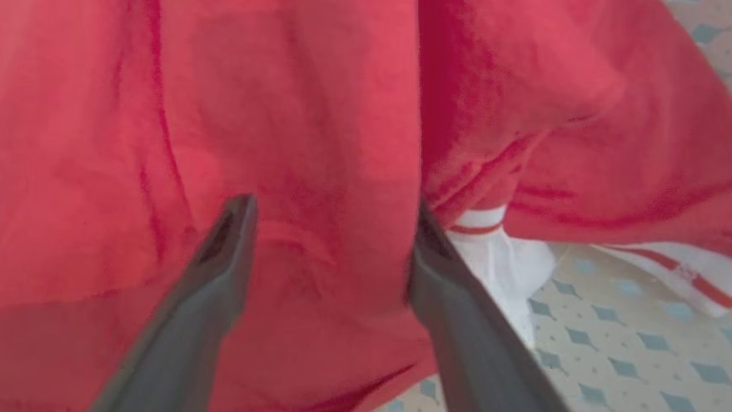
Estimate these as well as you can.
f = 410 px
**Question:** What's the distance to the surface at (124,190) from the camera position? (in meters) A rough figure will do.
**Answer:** 0.11 m

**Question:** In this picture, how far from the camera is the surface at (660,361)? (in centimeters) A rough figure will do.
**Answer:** 11 cm

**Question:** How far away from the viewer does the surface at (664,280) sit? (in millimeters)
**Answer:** 121 mm

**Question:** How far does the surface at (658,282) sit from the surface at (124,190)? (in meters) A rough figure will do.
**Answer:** 0.16 m

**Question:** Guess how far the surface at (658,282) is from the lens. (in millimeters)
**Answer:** 125 mm

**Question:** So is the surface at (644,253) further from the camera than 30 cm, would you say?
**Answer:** no

